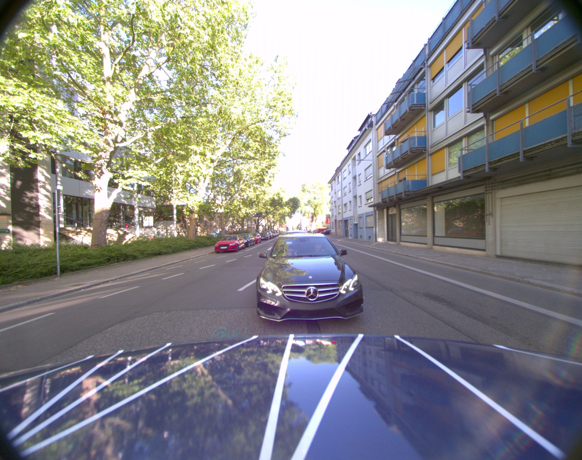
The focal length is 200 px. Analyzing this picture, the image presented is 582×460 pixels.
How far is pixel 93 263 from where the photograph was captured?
8.97 metres

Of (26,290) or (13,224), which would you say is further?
(13,224)

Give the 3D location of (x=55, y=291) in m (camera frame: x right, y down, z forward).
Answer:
(-7.44, 1.85, 6.42)

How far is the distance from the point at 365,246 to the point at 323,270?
15.9m

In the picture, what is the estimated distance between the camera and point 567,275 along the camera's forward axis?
20.7ft

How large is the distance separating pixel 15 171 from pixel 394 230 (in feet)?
87.1

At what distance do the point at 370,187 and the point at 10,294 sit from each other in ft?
81.8

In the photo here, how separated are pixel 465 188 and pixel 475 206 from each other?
907cm

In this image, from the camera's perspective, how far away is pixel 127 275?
337 inches

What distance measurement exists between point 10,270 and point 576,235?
18.0m

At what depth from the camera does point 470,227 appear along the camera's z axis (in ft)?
54.9

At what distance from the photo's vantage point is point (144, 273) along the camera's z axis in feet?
29.9

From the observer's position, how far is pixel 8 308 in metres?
5.04

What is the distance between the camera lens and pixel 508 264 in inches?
325

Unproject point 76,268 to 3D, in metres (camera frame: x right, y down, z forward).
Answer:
(-8.70, 1.44, 8.26)

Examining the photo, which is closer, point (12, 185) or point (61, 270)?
point (61, 270)

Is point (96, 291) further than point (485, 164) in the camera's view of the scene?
No

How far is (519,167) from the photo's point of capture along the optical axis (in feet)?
22.8

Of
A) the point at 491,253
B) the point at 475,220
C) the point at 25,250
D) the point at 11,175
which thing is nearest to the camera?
the point at 25,250

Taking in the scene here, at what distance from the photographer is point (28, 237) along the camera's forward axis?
12.9m

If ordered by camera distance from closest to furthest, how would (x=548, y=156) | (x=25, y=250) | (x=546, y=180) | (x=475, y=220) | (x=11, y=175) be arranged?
(x=548, y=156) → (x=546, y=180) → (x=25, y=250) → (x=11, y=175) → (x=475, y=220)

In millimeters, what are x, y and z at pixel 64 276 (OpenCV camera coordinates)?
(-8685, 1668, 7807)

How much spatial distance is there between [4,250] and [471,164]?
59.1ft
